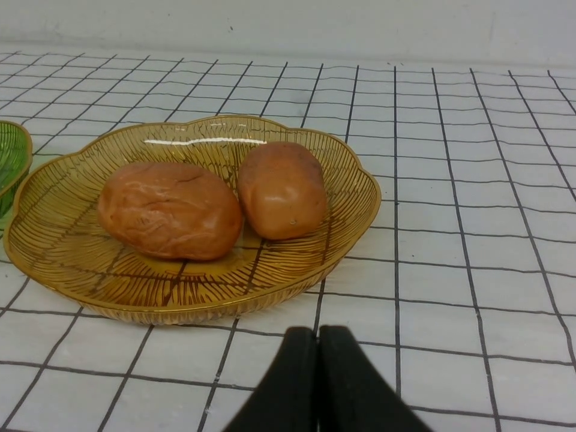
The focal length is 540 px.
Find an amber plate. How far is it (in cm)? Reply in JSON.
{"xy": [60, 252], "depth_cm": 37.4}
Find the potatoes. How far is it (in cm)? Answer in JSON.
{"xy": [169, 210], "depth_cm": 33.5}
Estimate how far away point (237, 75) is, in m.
0.682
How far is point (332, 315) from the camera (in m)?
0.333
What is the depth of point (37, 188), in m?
0.394
